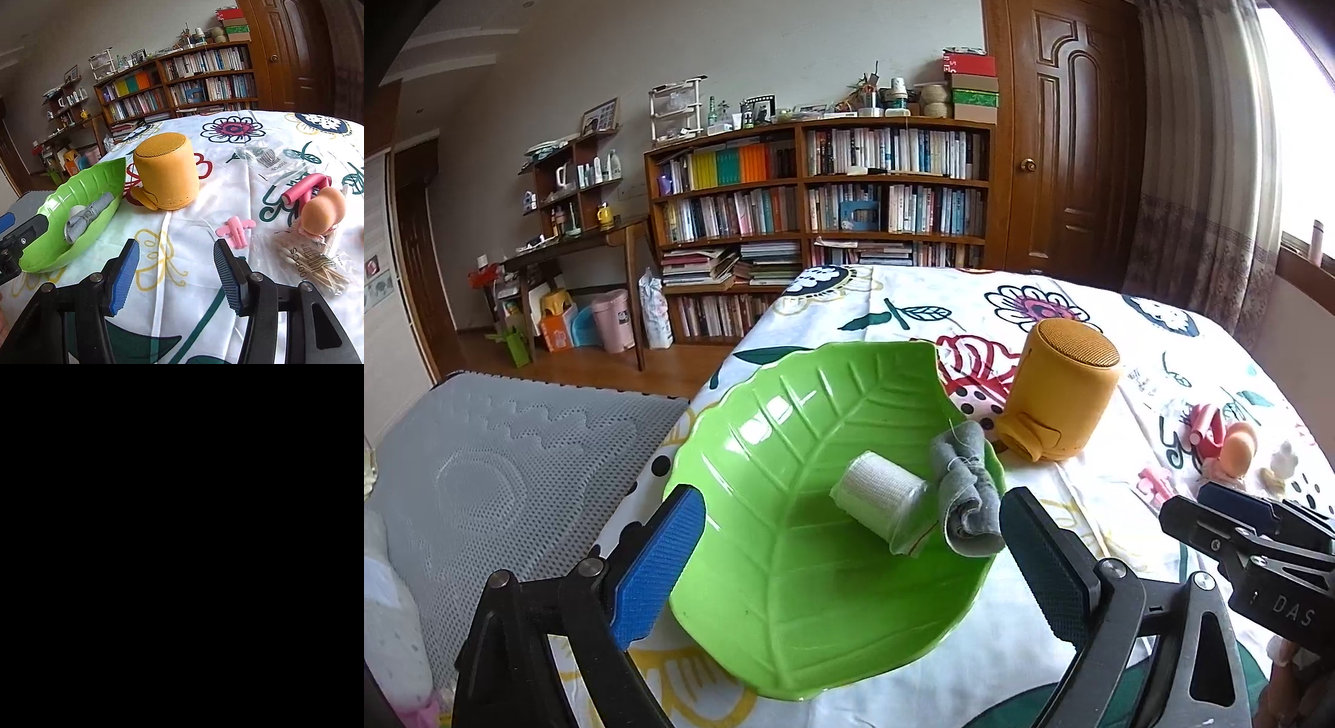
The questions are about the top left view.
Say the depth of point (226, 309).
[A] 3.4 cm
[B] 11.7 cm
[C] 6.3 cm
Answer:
B
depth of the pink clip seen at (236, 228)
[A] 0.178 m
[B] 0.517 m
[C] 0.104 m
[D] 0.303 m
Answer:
A
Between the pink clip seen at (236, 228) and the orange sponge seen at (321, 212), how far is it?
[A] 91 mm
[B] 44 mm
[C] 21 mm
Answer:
A
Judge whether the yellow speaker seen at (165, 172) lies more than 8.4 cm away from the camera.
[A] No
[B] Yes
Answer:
B
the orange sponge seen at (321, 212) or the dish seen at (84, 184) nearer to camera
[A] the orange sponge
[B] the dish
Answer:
A
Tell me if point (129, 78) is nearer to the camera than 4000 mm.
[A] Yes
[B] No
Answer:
A
